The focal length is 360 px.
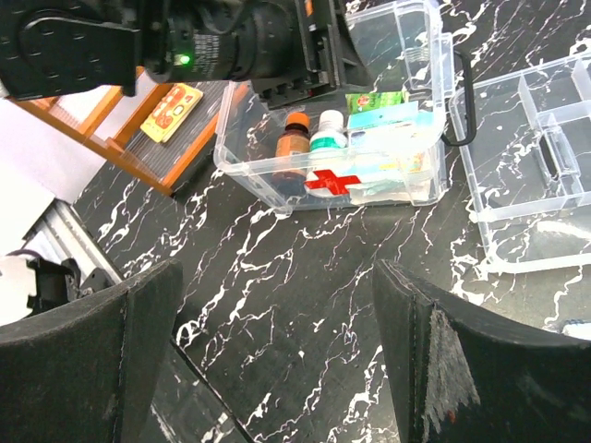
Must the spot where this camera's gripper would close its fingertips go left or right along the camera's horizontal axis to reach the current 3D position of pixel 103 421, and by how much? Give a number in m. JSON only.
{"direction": "left", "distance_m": 0.037}

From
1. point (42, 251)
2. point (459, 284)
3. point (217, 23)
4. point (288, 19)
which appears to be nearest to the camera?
point (217, 23)

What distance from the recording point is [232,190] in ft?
1.64

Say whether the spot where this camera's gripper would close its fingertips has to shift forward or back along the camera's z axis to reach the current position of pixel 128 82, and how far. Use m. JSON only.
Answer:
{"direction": "forward", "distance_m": 0.067}

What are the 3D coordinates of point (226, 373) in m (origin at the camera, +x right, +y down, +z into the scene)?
(-0.077, 0.165, 0.403)

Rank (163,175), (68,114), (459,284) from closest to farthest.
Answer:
(459,284)
(68,114)
(163,175)

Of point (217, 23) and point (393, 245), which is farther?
point (393, 245)

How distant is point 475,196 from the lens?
364 millimetres

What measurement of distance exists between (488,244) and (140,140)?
54.4 cm

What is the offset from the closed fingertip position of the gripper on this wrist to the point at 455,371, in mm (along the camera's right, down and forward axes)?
(42, 14, -73)

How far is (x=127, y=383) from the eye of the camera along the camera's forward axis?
9.8cm

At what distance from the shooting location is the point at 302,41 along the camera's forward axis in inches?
10.80

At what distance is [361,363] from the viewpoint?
1.147 ft

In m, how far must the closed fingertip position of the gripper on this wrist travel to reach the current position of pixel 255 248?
0.30

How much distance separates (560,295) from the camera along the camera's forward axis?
0.999 ft

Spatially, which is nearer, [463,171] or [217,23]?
[217,23]

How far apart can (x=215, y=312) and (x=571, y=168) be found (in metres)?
0.40

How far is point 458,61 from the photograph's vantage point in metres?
0.43

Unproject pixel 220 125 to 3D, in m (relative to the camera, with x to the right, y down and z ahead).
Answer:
(-0.079, -0.104, 0.377)

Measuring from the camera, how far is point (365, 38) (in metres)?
0.38

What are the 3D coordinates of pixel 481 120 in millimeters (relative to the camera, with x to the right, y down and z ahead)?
(201, -113, 390)

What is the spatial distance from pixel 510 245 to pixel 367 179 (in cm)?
14.4

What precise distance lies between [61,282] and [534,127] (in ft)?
1.75

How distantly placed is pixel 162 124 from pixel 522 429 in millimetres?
621

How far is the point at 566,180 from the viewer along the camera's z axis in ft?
1.10

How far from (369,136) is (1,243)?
661 mm
